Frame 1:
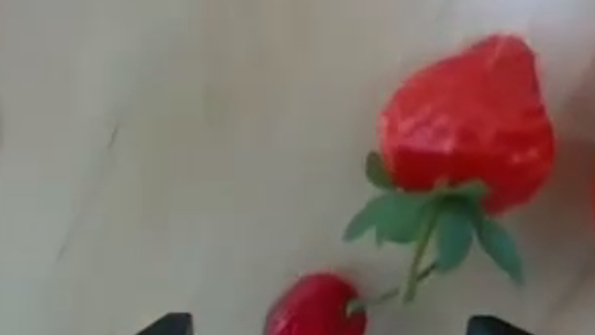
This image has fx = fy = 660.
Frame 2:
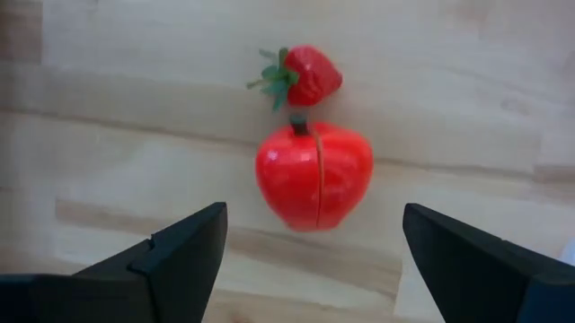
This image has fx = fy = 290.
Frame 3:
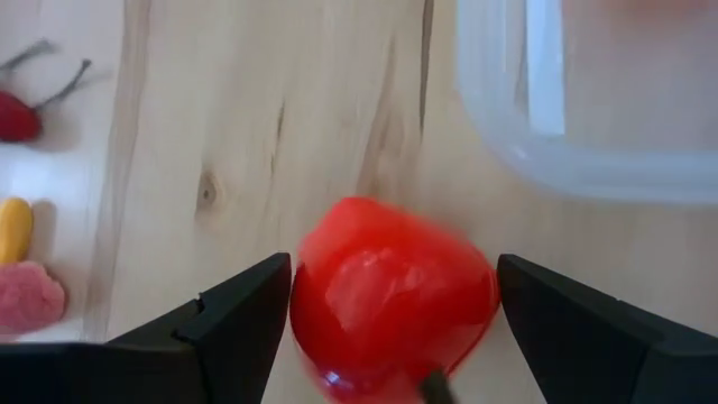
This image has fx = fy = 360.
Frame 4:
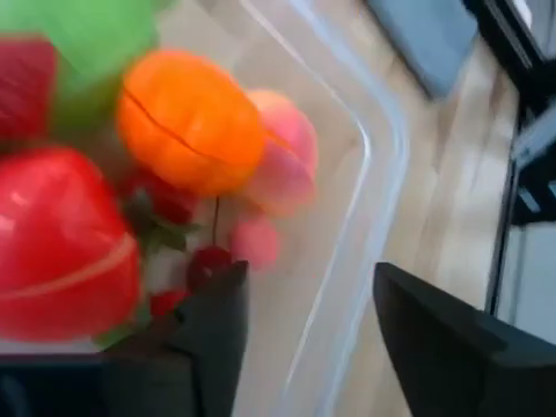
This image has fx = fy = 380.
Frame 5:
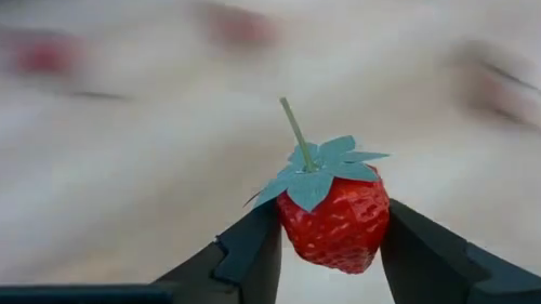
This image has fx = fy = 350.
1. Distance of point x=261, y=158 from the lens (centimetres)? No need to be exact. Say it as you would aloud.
twenty centimetres
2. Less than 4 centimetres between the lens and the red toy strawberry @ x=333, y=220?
no
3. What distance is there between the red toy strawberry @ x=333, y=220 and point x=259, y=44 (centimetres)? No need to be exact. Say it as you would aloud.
fifteen centimetres
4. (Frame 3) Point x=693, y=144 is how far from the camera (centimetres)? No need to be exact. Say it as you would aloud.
twelve centimetres
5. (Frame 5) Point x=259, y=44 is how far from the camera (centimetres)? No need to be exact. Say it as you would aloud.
twenty-one centimetres
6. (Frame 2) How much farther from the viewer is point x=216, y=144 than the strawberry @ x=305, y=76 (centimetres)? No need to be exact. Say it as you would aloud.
four centimetres
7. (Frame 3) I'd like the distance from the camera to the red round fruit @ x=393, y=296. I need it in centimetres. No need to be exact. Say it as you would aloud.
eight centimetres
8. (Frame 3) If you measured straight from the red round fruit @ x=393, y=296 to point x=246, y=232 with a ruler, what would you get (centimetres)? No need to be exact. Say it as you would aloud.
eight centimetres
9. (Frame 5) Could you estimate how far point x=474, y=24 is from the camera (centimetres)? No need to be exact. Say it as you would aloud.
twenty-two centimetres
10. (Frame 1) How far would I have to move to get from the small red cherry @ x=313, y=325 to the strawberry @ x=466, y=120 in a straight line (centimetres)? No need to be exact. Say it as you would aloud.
six centimetres
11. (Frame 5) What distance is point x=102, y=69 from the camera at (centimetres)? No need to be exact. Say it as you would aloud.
twenty centimetres
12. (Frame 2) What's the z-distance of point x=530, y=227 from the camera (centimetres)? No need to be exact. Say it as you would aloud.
eighteen centimetres
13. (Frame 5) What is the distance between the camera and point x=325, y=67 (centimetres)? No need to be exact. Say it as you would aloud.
twenty-one centimetres
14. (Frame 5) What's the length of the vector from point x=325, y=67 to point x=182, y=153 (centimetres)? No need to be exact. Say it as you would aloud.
ten centimetres
